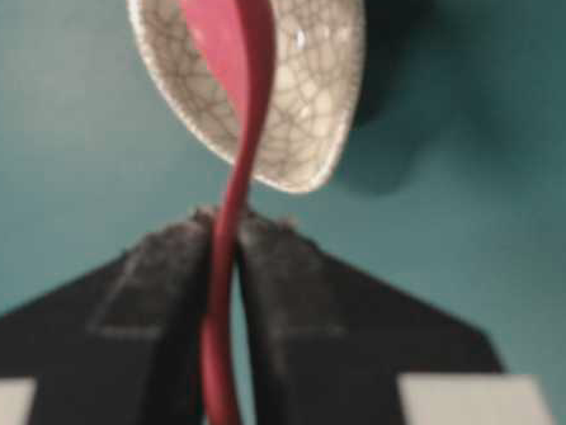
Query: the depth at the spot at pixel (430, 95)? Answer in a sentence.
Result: The spot at pixel (430, 95) lies at roughly 23.2 cm from the camera.
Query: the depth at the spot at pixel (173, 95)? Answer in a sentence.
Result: The spot at pixel (173, 95) lies at roughly 23.0 cm from the camera.
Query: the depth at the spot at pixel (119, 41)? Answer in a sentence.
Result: The spot at pixel (119, 41) lies at roughly 26.0 cm from the camera.
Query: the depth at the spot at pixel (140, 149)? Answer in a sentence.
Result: The spot at pixel (140, 149) lies at roughly 26.1 cm from the camera.
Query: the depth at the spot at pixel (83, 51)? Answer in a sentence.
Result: The spot at pixel (83, 51) lies at roughly 26.4 cm from the camera.
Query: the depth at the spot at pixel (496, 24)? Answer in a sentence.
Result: The spot at pixel (496, 24) lies at roughly 22.5 cm from the camera.
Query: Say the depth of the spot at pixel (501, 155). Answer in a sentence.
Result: The spot at pixel (501, 155) appears at a camera distance of 22.8 cm.
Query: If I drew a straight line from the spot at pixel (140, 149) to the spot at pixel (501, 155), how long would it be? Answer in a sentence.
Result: Measured point to point, the spot at pixel (140, 149) and the spot at pixel (501, 155) are 11.0 cm apart.
